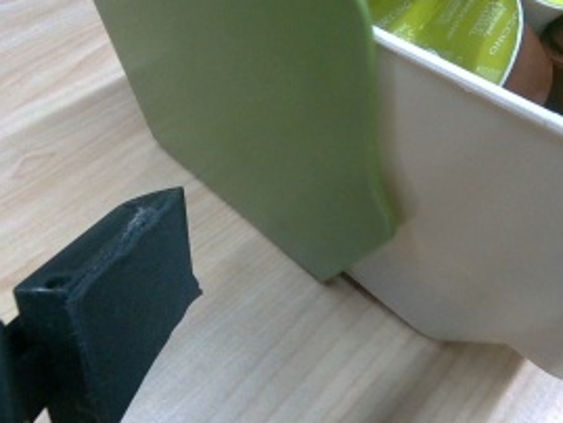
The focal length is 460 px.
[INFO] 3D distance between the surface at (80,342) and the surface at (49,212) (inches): 6.8
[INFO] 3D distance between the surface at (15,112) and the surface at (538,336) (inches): 11.0
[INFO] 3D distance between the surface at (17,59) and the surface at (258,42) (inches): 9.8
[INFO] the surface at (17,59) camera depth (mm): 300
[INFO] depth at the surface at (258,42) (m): 0.112
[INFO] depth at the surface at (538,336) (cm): 9.8
